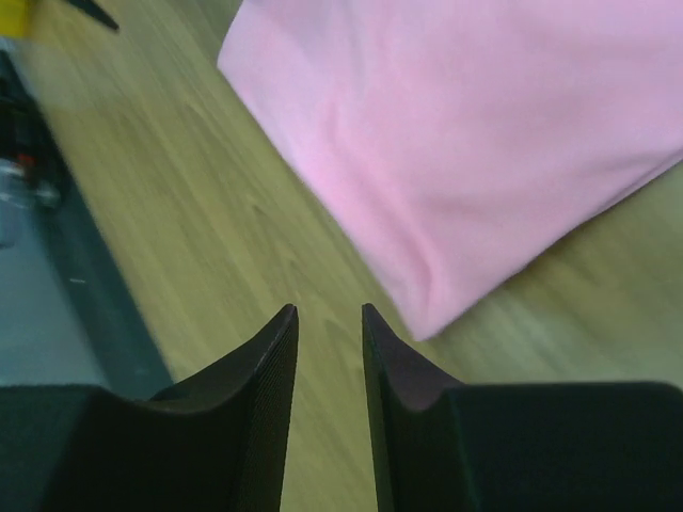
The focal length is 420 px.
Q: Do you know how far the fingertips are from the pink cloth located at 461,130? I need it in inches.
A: 4.1
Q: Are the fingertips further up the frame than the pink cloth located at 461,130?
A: no
